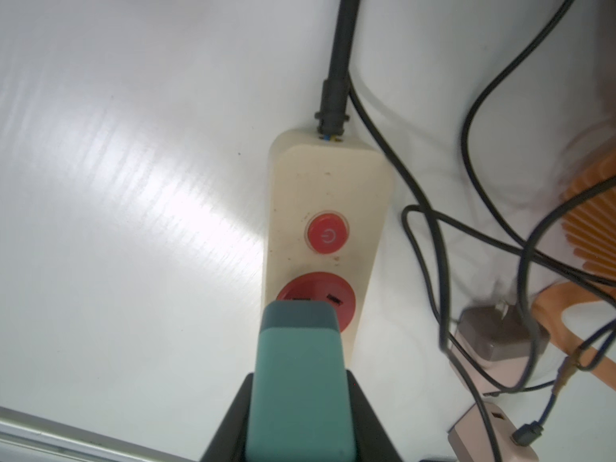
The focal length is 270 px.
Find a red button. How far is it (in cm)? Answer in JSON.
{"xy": [327, 228], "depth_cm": 9.4}
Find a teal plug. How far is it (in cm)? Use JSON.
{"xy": [301, 439], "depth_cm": 6.1}
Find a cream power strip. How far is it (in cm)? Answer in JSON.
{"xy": [330, 178], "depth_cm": 8.7}
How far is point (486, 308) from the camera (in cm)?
16.7
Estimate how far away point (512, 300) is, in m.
0.173
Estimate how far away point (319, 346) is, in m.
0.078
